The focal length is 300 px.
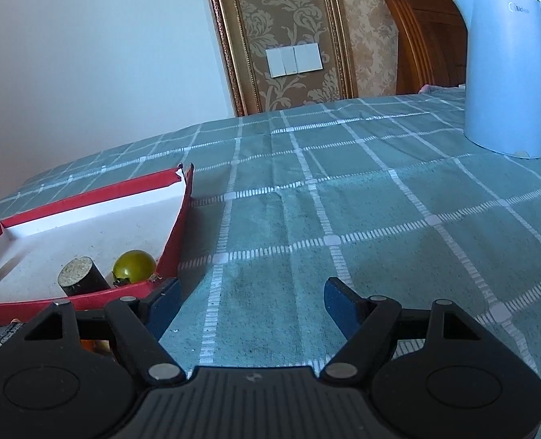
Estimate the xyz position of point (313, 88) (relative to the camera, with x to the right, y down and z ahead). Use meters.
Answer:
(0.142, -0.414, 0.892)

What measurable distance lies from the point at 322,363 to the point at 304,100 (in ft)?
2.894

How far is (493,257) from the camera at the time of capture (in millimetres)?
179

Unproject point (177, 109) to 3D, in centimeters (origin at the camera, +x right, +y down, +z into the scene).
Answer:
(-28.8, -34.3, 86.8)

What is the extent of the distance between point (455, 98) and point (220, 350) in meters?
0.731

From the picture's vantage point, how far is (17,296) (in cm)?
22.3

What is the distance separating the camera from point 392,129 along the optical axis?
1.417 ft

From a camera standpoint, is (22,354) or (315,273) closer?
(22,354)

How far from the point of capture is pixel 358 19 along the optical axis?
87.1 centimetres

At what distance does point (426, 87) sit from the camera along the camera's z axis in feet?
2.853

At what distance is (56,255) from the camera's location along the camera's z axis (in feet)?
0.912

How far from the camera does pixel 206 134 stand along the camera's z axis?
1.868ft

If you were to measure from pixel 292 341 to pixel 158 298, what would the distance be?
9.0 cm

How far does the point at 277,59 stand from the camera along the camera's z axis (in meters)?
0.814

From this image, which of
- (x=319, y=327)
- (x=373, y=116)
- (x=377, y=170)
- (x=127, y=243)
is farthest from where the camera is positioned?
(x=373, y=116)

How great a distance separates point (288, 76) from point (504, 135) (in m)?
0.689

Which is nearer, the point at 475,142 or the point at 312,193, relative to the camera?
the point at 312,193
